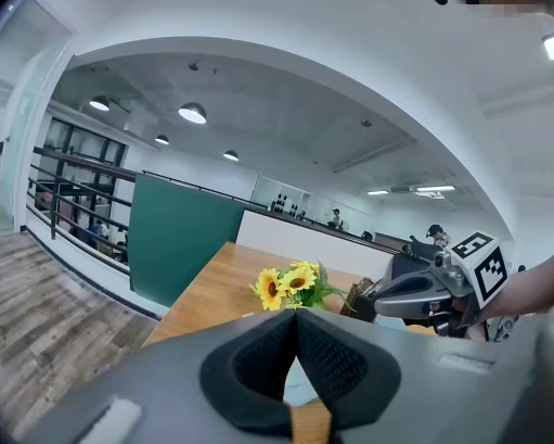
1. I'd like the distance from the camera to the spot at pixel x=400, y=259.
99.7 centimeters.
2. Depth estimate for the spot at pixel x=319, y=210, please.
566.1 centimeters.
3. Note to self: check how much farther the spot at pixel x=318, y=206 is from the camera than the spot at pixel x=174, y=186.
477.0 centimeters.
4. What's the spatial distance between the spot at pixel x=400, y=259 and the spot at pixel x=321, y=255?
64.6 centimeters.
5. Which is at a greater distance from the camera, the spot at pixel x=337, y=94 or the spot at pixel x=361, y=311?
The spot at pixel x=337, y=94.
